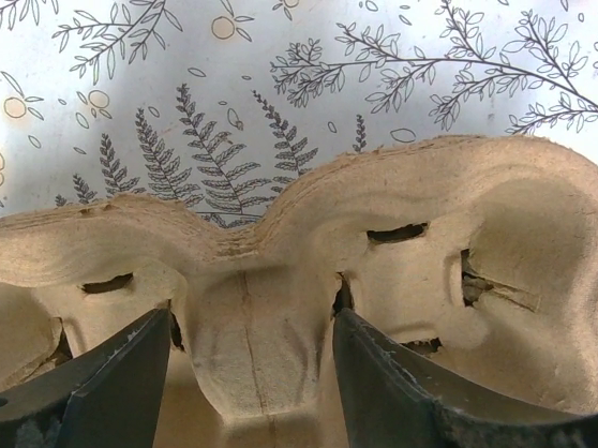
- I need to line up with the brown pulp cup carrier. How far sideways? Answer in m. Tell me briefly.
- From here, 0.070 metres to the right.
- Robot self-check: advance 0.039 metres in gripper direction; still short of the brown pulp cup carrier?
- No
